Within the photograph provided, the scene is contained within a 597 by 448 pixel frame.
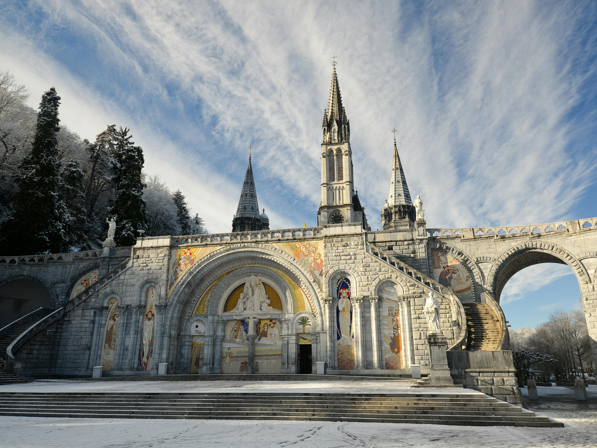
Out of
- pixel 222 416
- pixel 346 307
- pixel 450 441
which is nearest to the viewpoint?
pixel 450 441

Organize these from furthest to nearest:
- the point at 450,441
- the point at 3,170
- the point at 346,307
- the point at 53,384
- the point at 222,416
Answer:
1. the point at 3,170
2. the point at 346,307
3. the point at 53,384
4. the point at 222,416
5. the point at 450,441

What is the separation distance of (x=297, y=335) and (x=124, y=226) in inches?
713

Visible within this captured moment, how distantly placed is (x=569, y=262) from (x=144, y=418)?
73.2ft

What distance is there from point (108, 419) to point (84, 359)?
49.6ft

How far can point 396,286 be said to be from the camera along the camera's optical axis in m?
22.7

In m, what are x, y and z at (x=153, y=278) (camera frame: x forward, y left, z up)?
(26.16, 8.78, -3.27)

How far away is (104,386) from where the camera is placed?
1779 centimetres

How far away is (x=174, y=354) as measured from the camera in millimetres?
25318

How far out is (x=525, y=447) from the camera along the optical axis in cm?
761

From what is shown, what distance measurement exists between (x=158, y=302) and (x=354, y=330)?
11.7 m

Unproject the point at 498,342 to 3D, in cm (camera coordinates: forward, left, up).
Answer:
(1836, -855, -507)

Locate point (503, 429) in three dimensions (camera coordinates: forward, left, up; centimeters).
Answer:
(971, -464, -466)

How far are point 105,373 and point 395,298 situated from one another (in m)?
16.9

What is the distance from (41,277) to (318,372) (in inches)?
765

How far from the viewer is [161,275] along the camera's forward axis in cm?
2610

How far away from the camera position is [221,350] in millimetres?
25709

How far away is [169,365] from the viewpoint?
24.8 meters

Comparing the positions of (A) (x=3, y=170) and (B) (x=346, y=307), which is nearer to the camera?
(B) (x=346, y=307)

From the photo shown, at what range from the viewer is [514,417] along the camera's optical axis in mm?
10417

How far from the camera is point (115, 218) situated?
1270 inches

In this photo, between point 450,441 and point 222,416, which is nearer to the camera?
point 450,441

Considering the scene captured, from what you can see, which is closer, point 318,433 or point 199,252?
point 318,433
